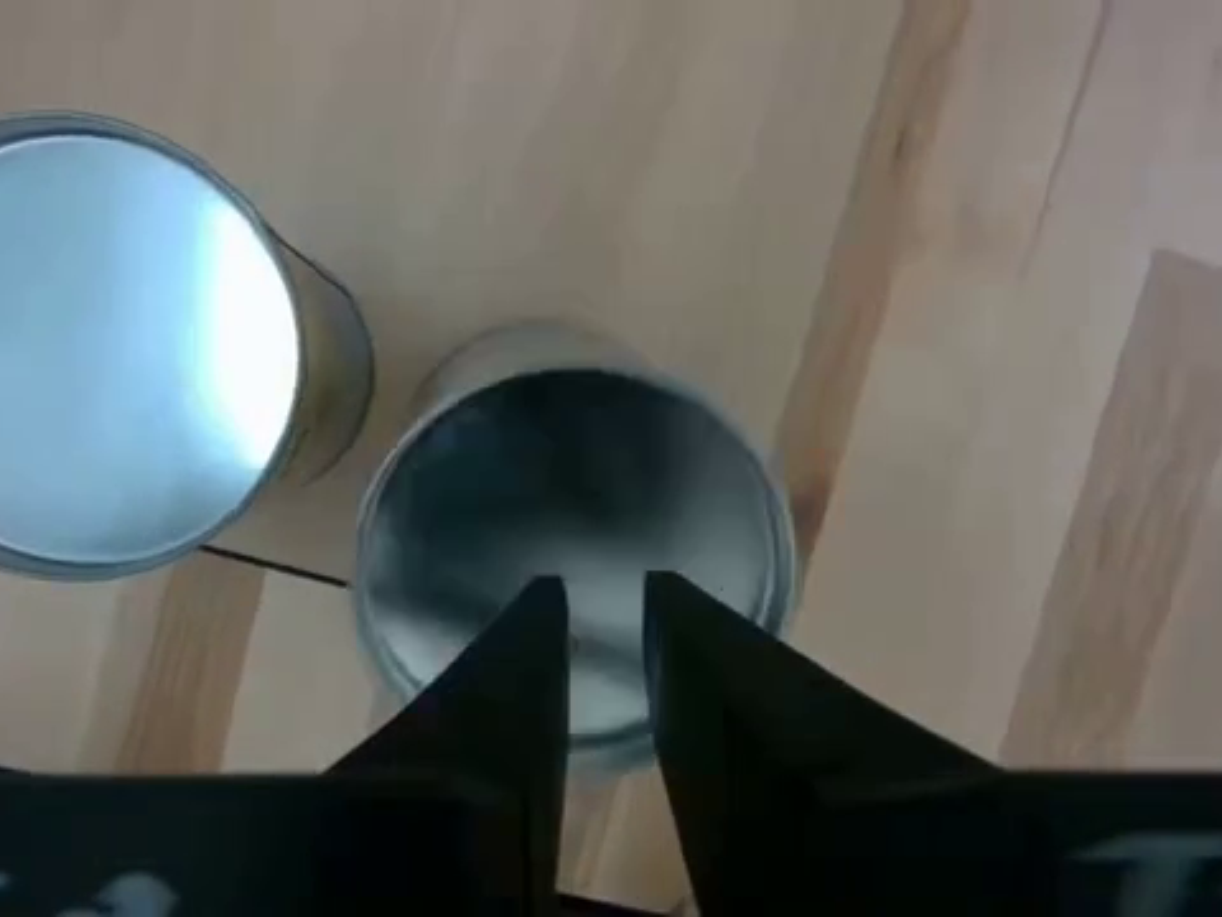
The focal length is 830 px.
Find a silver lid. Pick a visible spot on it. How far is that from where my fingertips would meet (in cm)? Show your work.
Where the fingertips would meet: pixel (604, 611), depth ≈ 11.0 cm
Silver lid: pixel (64, 319), depth ≈ 12.3 cm
Ahead = object depth - fingertip depth = 12.3 - 11.0 = 1.3 cm
Right of the fingertips ≈ -8.0 cm
Down from the fingertips ≈ -4.1 cm
Total distance = √(ahead² + right² + down²) = √(1.3² + (-8.0)² + (-4.1)²) = 9.1 cm
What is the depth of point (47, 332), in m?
0.123
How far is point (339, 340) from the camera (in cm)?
16.5
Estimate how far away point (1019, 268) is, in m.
0.277
